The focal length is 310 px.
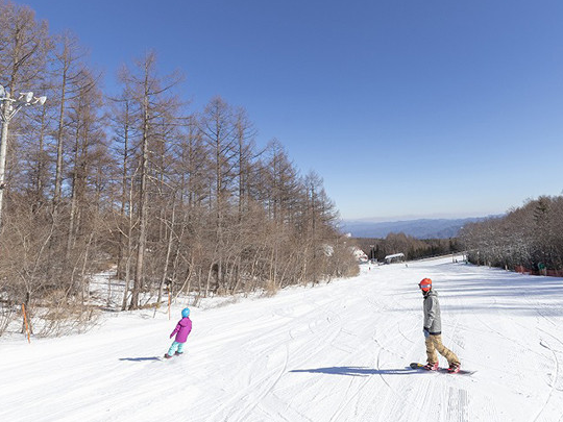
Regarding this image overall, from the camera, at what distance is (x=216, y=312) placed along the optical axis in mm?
14128

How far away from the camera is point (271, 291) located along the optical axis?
20467mm

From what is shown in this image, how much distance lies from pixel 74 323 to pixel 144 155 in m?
8.06

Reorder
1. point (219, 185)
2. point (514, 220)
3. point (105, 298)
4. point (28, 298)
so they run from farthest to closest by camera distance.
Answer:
point (514, 220) > point (219, 185) > point (105, 298) > point (28, 298)

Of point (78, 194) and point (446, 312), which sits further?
point (78, 194)

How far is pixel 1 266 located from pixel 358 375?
1096 centimetres

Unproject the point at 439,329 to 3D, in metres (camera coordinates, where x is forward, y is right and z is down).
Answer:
(5.40, 2.87, 2.14)

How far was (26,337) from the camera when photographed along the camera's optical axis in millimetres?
10026

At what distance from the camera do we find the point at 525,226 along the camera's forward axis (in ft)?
179

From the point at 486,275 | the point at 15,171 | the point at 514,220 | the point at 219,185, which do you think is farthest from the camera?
the point at 514,220

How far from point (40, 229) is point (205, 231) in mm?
7949

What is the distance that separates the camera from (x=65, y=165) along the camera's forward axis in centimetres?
1874

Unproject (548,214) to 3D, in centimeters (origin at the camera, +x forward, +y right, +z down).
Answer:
(5264, 4960, 55)

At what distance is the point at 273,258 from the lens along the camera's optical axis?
2586cm

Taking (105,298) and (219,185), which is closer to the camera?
(105,298)

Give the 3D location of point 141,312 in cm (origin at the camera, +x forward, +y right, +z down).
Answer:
(1493, -615, 451)

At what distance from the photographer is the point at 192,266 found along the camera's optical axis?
1742 centimetres

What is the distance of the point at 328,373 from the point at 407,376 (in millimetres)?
1390

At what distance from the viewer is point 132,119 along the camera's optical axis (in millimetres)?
16120

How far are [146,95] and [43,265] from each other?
8.51 meters

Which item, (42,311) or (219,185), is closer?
(42,311)

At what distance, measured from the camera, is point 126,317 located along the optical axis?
13.8 metres

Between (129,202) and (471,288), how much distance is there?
22412mm
